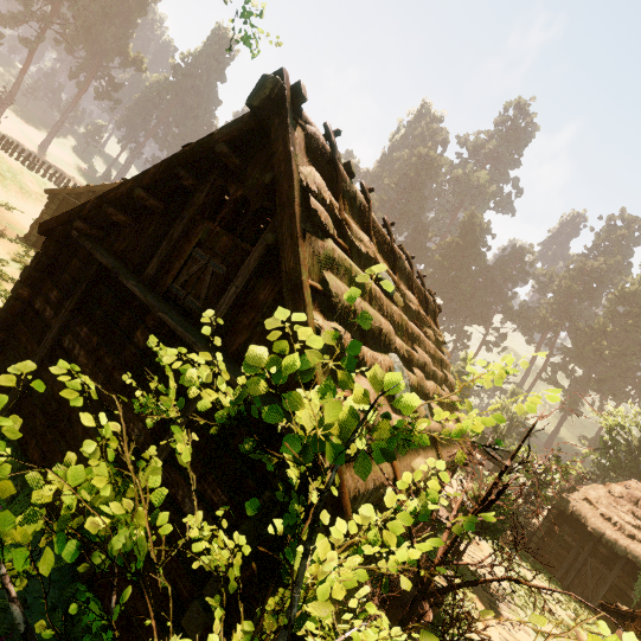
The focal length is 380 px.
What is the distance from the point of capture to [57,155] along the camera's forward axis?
7197 centimetres

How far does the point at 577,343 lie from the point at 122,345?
212ft

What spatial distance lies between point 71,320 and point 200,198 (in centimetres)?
346

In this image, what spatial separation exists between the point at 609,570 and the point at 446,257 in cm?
4858

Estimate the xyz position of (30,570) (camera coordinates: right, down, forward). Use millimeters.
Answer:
(-1856, 1604, 2536)

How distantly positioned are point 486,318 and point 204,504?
60508mm

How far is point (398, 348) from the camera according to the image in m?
8.27

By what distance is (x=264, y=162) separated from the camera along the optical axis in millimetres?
6789

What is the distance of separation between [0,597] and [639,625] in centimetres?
1426

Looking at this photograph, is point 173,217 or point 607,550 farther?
point 607,550

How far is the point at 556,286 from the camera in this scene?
6238 centimetres

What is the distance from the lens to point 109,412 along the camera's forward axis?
6.42 meters

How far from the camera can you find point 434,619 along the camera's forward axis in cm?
949

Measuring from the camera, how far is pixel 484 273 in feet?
207

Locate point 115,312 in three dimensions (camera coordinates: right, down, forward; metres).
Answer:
(-3.69, -0.16, 7.05)

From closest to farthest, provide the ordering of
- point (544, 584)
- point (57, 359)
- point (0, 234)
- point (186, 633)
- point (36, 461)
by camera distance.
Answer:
point (186, 633), point (36, 461), point (57, 359), point (544, 584), point (0, 234)

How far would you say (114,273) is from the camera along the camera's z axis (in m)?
7.11

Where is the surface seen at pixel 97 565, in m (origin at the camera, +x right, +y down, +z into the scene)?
(-1.47, 1.62, 2.60)

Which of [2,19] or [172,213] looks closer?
[172,213]

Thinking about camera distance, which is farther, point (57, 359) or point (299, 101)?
point (57, 359)

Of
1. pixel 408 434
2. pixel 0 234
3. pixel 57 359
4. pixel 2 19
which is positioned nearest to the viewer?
pixel 408 434

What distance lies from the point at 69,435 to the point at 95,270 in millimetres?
3052

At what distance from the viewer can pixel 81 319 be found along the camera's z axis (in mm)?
7435
